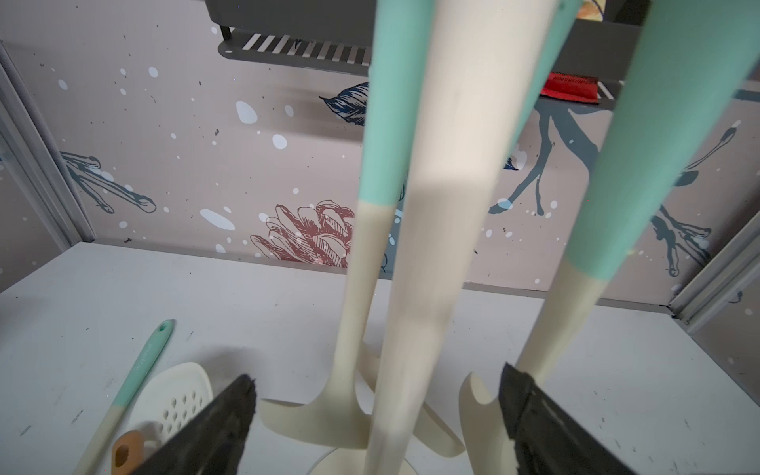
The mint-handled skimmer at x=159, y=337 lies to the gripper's left.
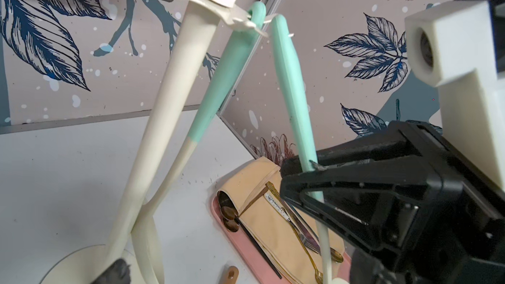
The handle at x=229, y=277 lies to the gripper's left.
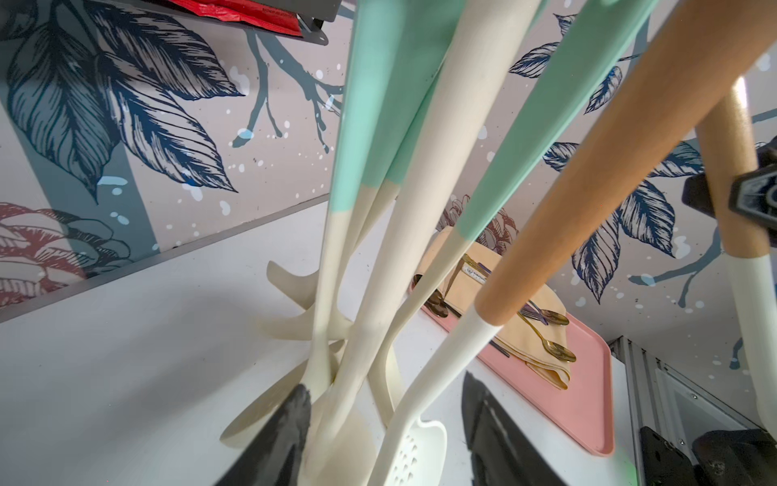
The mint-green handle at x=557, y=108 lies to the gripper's right.
